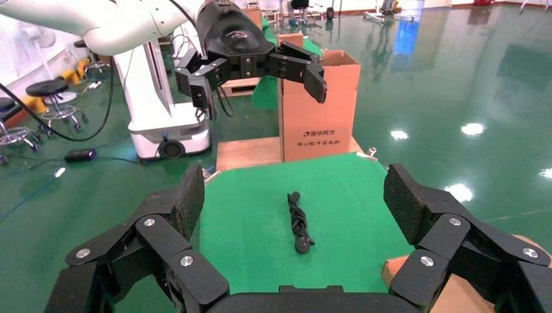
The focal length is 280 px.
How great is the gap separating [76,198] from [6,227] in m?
0.158

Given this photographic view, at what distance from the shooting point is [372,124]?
42.96 inches

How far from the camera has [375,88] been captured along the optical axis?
1.365 metres

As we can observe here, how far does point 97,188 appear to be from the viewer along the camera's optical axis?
32.96 inches

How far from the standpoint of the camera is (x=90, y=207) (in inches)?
30.32

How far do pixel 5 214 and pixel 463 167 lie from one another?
1323mm

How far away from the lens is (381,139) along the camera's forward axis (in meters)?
1.002

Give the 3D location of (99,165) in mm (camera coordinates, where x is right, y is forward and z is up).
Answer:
(-585, 927, -21)

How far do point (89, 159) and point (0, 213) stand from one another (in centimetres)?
26.5

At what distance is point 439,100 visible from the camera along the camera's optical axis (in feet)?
4.112

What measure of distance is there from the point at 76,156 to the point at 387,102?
121.7 centimetres

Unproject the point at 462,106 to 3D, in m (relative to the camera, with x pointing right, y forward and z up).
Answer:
(0.790, 1.205, 0.226)

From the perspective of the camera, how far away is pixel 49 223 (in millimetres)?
723

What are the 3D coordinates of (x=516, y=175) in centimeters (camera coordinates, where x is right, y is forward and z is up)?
(70.9, 83.4, -4.8)

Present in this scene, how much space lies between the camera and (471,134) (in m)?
1.027

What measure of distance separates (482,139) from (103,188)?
4.154ft

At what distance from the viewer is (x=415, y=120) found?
1.113 metres

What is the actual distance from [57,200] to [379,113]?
1138 millimetres
